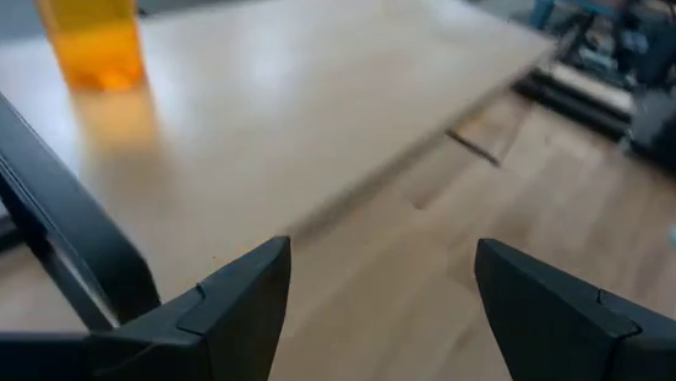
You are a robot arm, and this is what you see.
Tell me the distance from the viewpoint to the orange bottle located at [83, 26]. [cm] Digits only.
18.9
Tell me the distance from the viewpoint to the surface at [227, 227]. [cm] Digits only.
15.4
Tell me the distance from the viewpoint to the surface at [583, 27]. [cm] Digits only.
224.9
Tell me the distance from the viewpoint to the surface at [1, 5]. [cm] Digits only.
235.0
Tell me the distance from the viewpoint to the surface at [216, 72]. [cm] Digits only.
23.5
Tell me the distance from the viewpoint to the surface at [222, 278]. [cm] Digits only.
7.8
